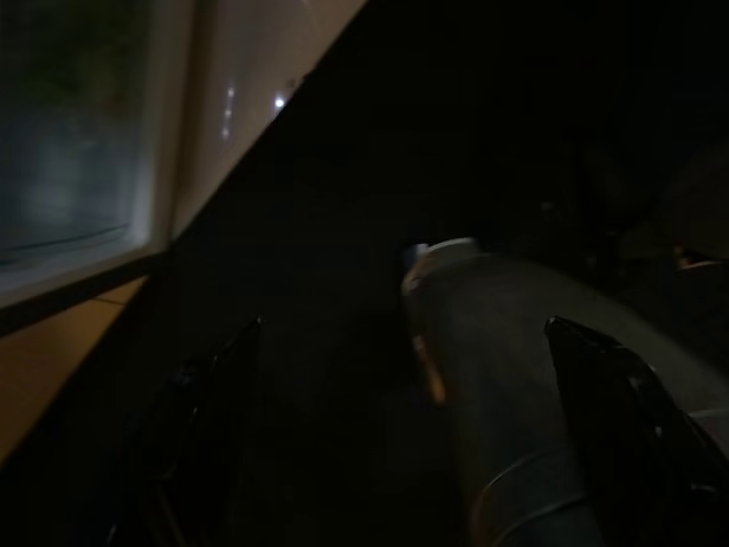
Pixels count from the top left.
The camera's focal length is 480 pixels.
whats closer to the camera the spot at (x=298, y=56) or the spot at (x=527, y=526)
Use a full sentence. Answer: In this photo, of the spot at (x=298, y=56) and the spot at (x=527, y=526), the one closer to the camera is the spot at (x=527, y=526).
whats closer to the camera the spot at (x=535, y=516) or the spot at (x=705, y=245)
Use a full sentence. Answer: In this photo, of the spot at (x=535, y=516) and the spot at (x=705, y=245), the one closer to the camera is the spot at (x=535, y=516).
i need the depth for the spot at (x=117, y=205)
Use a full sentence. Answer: The distance from the camera to the spot at (x=117, y=205) is 59.1 cm.
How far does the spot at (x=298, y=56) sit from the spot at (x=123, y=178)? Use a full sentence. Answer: The real-world distance between the spot at (x=123, y=178) and the spot at (x=298, y=56) is approximately 26.2 cm.
